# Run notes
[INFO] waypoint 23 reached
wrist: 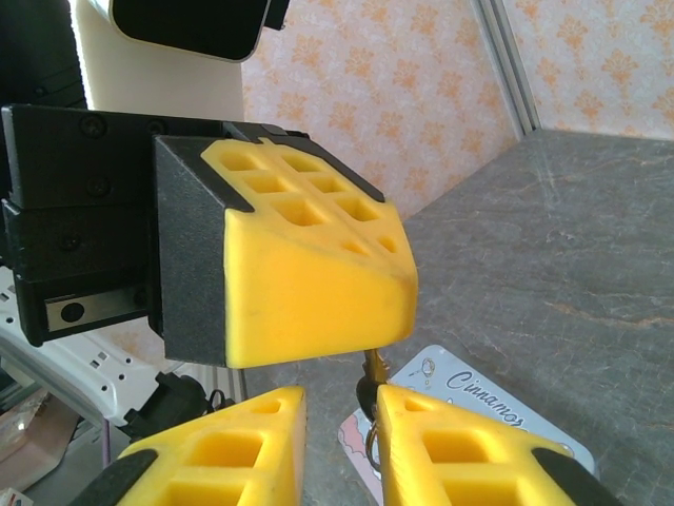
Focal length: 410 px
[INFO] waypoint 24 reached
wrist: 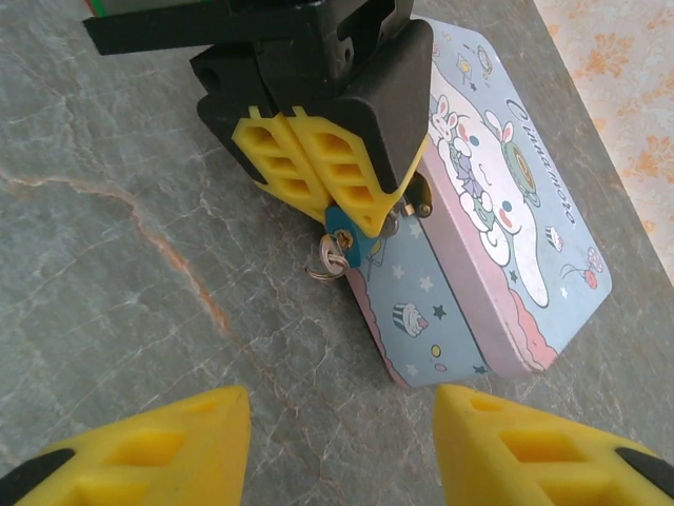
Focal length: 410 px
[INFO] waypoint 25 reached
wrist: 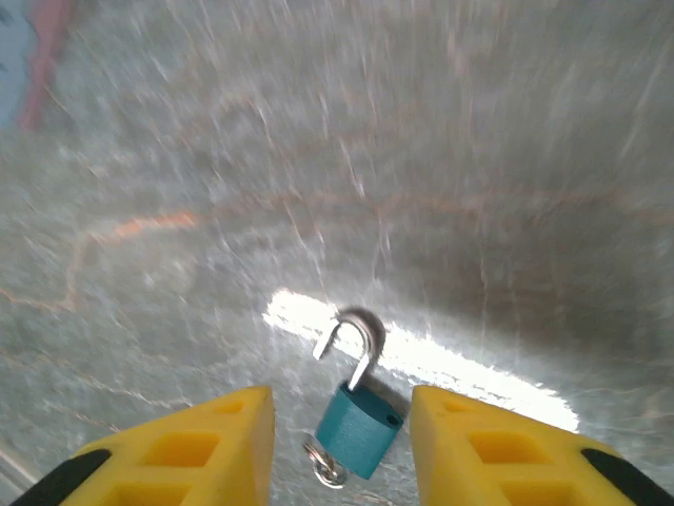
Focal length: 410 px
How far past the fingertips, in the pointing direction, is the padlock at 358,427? approx. 2.7 cm
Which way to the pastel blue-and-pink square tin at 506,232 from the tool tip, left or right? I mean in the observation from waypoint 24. right
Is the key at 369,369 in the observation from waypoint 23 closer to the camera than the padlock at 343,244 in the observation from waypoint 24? yes
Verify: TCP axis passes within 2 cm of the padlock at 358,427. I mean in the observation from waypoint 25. no
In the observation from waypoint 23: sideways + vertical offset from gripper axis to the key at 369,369 right: 0.6 cm, up: 0.6 cm
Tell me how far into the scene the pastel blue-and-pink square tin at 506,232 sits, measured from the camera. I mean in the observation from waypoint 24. approx. 18.4 cm
